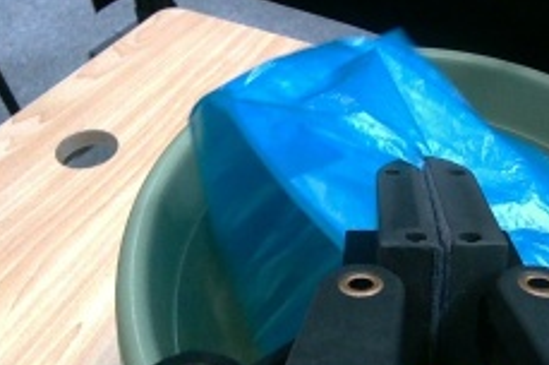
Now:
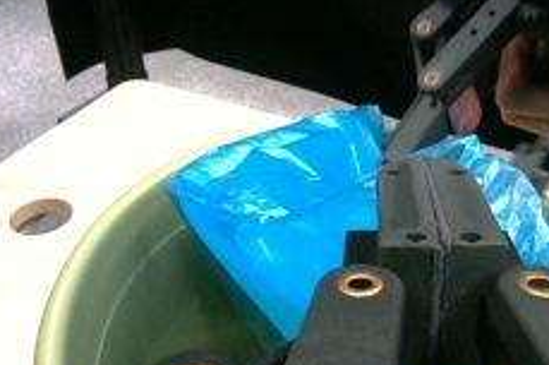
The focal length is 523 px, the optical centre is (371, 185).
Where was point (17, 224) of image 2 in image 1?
[64, 157]
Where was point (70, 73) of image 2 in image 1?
[99, 5]
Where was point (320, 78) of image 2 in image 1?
[353, 9]
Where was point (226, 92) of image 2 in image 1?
[256, 25]
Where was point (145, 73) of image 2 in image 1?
[174, 4]
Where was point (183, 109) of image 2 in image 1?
[222, 39]
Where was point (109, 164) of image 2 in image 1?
[150, 96]
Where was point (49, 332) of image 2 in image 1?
[125, 270]
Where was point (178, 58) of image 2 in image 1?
out of view
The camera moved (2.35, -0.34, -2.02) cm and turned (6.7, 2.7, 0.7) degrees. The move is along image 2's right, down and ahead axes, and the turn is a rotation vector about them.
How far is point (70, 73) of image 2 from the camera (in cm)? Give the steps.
In image 1: (99, 5)
Lens distortion: small
With the camera's turn undone = (99, 5) rotated by (-6.7, -2.7, -0.7) degrees = (75, 71)
Disparity in x = 75 - 70 = 5 px, too small to triangulate
Estimated depth: about 141.6 cm
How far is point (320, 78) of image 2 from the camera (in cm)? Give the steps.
In image 1: (353, 9)
Lens distortion: small
With the camera's turn undone = (353, 9) rotated by (-6.7, -2.7, -0.7) degrees = (327, 75)
Disparity in x = 327 - 320 = 7 px, too small to triangulate
Estimated depth: about 147.6 cm
